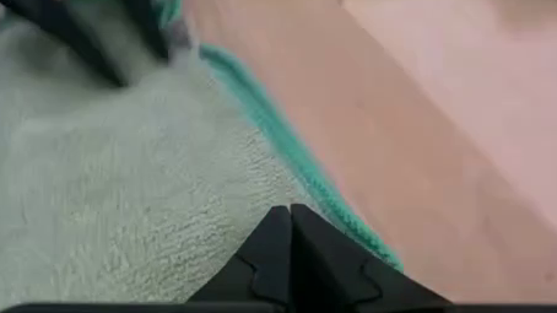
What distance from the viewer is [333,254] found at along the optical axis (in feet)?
0.247

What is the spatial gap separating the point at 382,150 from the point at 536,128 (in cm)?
5.6

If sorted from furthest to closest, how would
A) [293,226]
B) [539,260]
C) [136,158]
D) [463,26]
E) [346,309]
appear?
1. [463,26]
2. [136,158]
3. [539,260]
4. [293,226]
5. [346,309]

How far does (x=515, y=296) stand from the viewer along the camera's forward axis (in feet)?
0.344

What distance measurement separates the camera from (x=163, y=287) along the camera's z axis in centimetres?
10.2

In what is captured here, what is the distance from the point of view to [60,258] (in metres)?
0.108

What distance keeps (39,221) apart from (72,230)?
0.039 feet

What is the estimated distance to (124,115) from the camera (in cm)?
14.6

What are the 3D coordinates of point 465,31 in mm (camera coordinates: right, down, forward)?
(86, -58, 188)

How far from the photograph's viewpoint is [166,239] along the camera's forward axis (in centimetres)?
11.1

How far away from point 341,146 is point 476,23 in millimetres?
106

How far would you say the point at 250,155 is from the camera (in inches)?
5.23

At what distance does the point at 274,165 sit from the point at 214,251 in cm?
3.5

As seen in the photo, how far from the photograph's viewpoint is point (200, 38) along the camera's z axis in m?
0.191

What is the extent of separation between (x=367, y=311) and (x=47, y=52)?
17.8cm

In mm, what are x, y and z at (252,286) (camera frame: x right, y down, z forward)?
(-4, 20, 62)

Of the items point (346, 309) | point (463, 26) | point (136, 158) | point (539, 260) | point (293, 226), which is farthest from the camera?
point (463, 26)

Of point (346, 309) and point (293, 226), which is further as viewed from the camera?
point (293, 226)

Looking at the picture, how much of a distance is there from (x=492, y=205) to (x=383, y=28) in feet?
0.339

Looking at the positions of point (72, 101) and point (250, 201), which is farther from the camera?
point (72, 101)

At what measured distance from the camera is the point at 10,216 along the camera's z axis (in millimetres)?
116

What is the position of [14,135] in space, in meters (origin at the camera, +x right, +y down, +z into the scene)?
(-0.098, -0.008, 0.139)

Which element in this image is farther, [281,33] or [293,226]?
[281,33]
